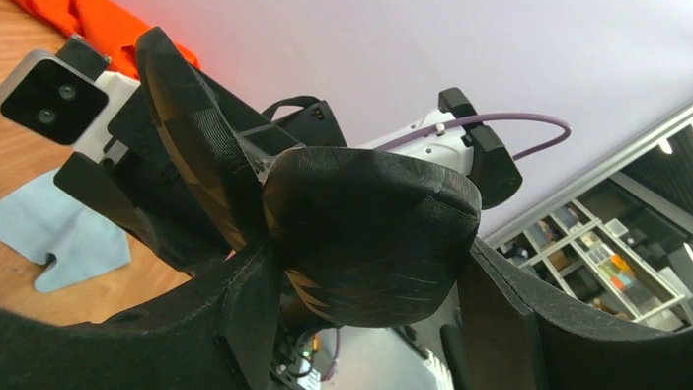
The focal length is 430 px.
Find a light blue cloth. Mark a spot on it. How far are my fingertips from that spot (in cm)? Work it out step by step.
Where the fingertips would meet: at (375, 235), depth: about 14.9 cm
Light blue cloth: at (39, 221), depth: about 41.0 cm
Ahead = object depth - fingertip depth = 41.0 - 14.9 = 26.1 cm
Right of the fingertips: about -32.9 cm
Down from the fingertips: about 2.0 cm
Total distance = sqrt(ahead^2 + right^2 + down^2) = sqrt(26.1^2 + (-32.9)^2 + 2.0^2) = 42.0 cm
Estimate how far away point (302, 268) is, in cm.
12.3
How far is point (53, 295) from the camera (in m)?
0.379
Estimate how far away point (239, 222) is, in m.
0.141
